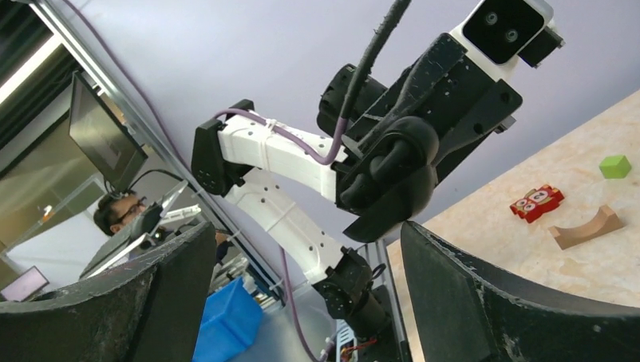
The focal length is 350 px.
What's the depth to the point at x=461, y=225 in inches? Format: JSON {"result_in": 26.8}
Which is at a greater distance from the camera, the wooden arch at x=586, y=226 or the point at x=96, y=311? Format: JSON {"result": "wooden arch at x=586, y=226"}
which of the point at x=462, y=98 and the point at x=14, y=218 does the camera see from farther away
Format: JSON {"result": "point at x=14, y=218"}
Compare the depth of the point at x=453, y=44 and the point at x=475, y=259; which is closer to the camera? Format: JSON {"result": "point at x=475, y=259"}
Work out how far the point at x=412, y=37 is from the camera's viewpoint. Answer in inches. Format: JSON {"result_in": 28.6}
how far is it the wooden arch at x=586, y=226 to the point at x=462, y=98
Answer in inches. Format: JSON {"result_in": 14.7}
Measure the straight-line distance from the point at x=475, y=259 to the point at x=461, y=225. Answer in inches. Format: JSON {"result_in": 24.7}
